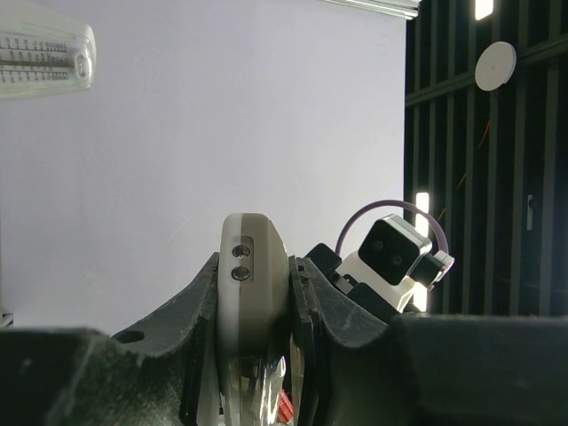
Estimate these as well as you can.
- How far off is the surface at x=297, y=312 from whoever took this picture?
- I'd say 101 millimetres.
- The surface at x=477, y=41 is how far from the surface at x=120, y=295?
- Around 2220 millimetres.
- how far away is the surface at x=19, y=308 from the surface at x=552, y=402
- Best guess: 887 millimetres.
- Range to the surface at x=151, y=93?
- Roughly 795 millimetres from the viewpoint.
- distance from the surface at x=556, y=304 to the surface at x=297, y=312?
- Best guess: 2203 millimetres.
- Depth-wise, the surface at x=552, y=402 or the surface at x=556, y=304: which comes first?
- It's the surface at x=552, y=402.
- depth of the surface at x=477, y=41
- Approximately 2111 millimetres.
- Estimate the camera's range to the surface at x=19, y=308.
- I'd say 718 millimetres.
